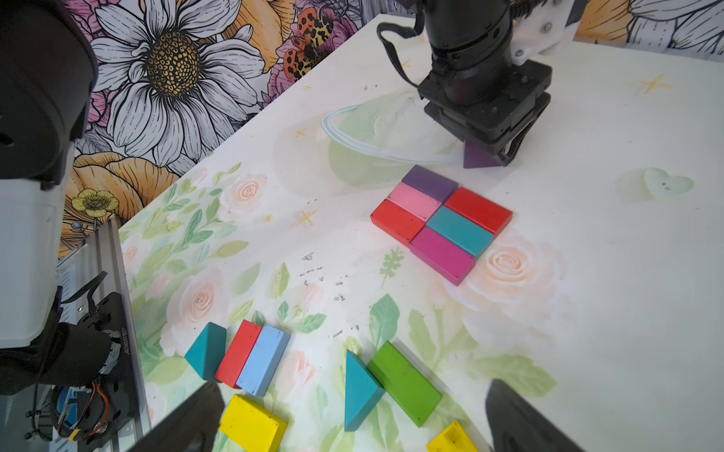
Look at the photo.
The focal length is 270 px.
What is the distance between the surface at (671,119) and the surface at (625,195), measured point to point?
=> 0.104 m
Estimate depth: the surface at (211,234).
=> 0.407 m
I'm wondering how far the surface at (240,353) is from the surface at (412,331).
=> 0.179 m
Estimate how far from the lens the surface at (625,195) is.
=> 0.264 m
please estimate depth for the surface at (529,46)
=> 0.239 m
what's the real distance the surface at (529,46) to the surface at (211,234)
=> 0.440 m
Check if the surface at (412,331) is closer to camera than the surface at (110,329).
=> Yes
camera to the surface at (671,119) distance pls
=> 0.291 m
